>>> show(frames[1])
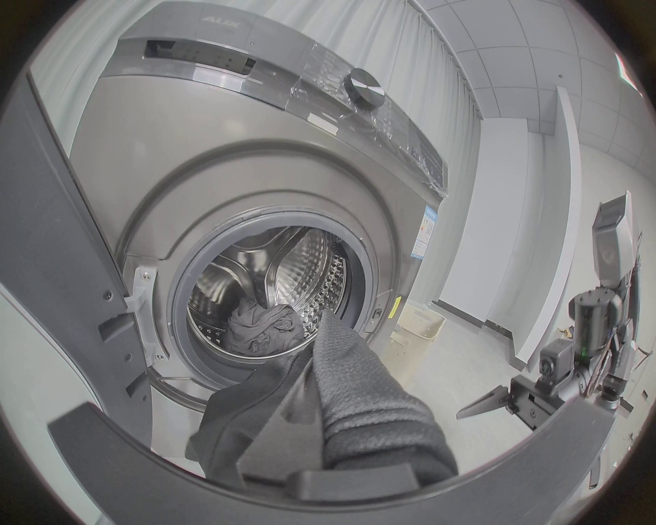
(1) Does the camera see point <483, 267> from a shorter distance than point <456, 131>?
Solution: no
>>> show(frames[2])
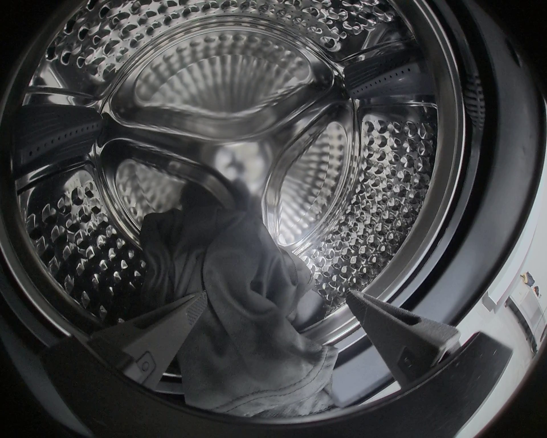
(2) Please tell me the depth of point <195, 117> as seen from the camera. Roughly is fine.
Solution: 159 mm
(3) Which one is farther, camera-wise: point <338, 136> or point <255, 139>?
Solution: point <338, 136>
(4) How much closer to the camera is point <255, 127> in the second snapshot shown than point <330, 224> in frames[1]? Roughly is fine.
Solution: 39 mm
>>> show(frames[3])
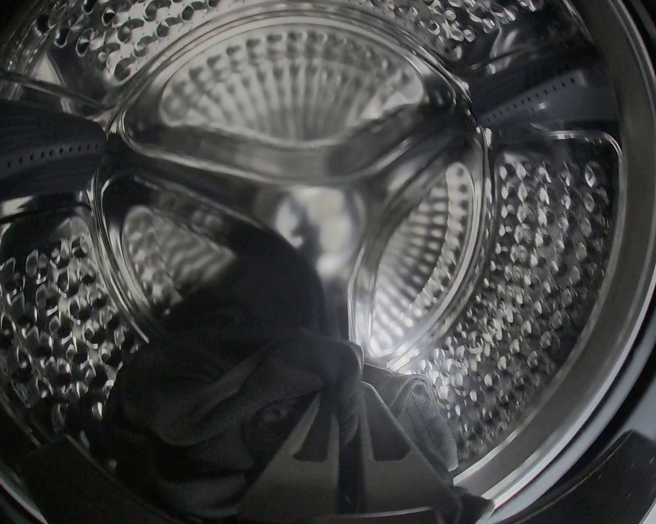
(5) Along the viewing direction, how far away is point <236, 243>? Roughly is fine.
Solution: 182 mm
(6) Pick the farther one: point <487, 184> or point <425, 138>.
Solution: point <487, 184>
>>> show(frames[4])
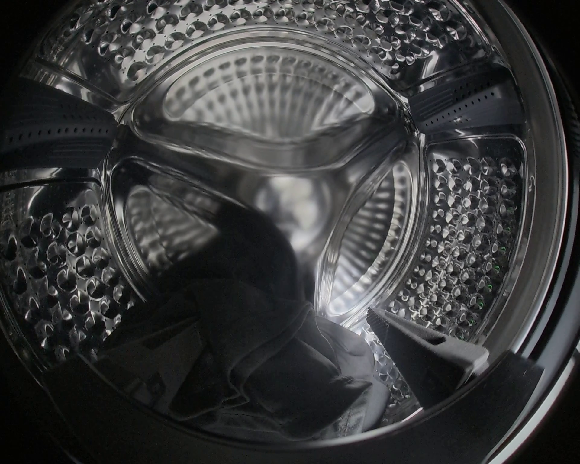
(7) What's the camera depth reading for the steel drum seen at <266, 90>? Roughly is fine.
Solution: 138 mm
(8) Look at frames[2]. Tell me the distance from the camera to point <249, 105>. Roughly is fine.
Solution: 171 mm
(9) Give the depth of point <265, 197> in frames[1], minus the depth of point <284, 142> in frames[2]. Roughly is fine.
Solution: -28 mm
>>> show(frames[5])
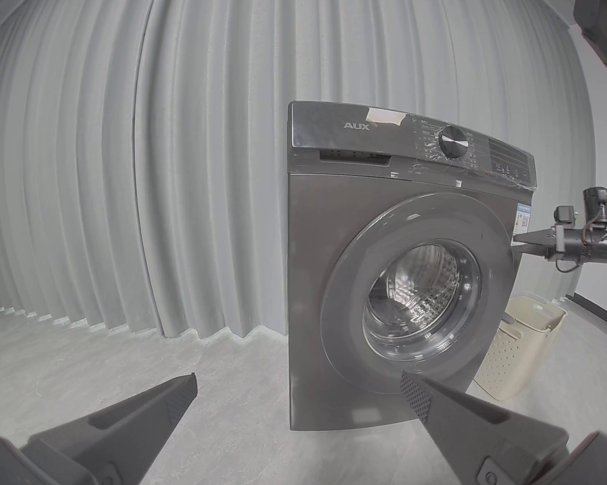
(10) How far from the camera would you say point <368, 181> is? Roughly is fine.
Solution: 354 mm
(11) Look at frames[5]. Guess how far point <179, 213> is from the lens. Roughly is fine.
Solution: 806 mm
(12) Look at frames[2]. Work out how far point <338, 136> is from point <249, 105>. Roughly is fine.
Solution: 170 mm
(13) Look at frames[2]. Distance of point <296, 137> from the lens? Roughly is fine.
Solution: 207 mm
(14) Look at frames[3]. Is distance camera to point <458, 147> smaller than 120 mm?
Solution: no
